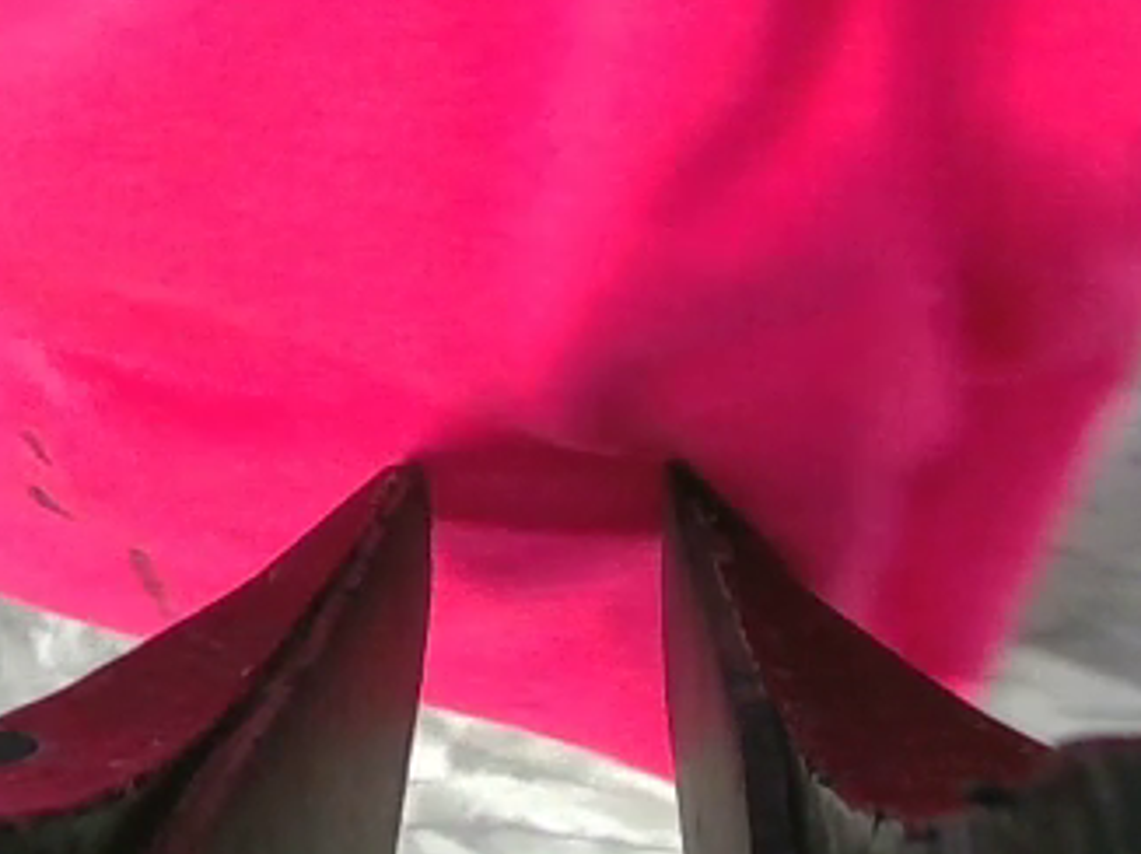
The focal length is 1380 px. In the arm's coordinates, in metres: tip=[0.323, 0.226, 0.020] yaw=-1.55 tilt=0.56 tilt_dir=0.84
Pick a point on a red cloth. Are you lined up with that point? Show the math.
Red cloth: pixel (169, 15)
Where the gripper would land: (548, 495)
Gap right in the image ~ -0.026 m
Gap up in the image ~ 0.055 m
Image right, in the arm's axes = (cos(yaw), sin(yaw)) = (cos(-1.55), sin(-1.55)) = (0.021, -1.000)
Image up, in the arm's axes = (-sin(yaw), cos(yaw)) = (1.000, 0.021)
Move = gap right * image right + gap up * image up = -0.026 * (0.021, -1.000) + 0.055 * (1.000, 0.021) = (0.054, 0.027) m
Target = tip + move = (0.323, 0.226) + (0.054, 0.027) = (0.377, 0.253) m
Distance to move = sqrt(0.054**2 + 0.027**2) = 0.060 m
Lined up (within 0.02 m)? 0.060 >= 0.02, so no
